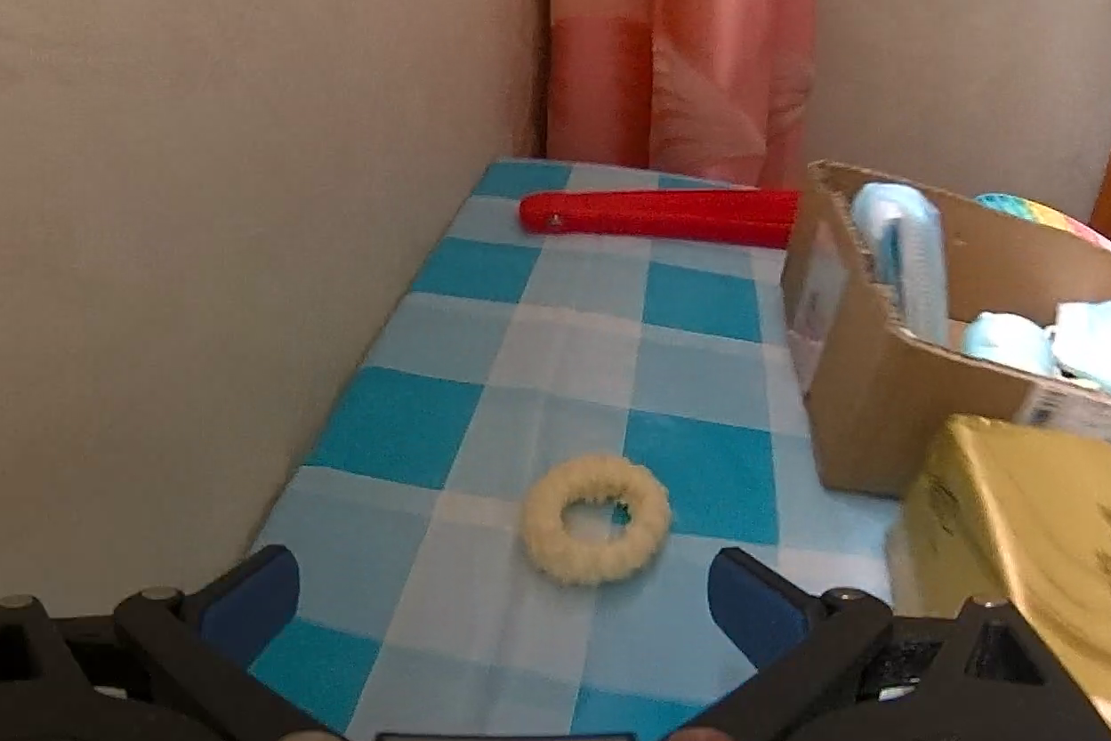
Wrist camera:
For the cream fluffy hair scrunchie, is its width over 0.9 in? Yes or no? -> yes
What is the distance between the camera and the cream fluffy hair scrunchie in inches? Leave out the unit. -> 8.1
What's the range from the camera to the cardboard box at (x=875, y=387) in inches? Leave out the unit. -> 7.1
